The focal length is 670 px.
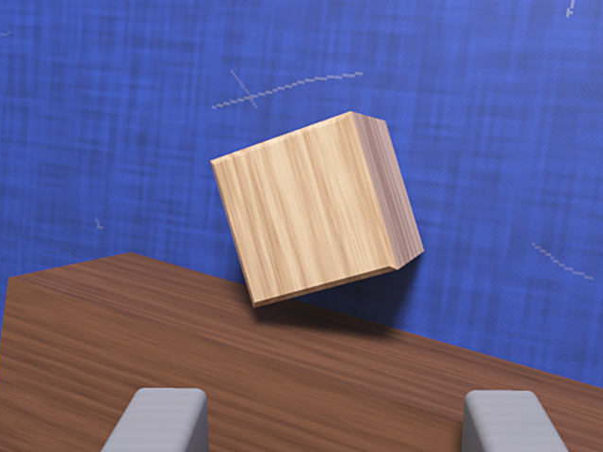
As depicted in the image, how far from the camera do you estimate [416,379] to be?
119mm

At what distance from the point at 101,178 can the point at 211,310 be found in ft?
0.184

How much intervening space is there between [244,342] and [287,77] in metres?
0.063

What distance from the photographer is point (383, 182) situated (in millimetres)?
127

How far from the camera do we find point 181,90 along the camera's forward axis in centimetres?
16.1

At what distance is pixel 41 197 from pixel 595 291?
0.450 feet

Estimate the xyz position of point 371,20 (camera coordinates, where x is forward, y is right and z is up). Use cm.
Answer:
(14.4, 1.5, 4.5)

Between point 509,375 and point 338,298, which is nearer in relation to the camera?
point 509,375

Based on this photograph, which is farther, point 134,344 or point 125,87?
point 125,87

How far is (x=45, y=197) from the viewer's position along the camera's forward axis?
0.583ft

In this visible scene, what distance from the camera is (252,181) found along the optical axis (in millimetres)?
125

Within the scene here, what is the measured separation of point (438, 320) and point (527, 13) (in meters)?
0.067

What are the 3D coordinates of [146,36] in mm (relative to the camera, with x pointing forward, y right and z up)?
(163, -37, 46)

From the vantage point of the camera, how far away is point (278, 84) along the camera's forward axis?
153mm

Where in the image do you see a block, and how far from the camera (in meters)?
(317, 208), 0.121 meters

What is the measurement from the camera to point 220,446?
119mm

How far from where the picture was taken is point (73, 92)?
17.2cm
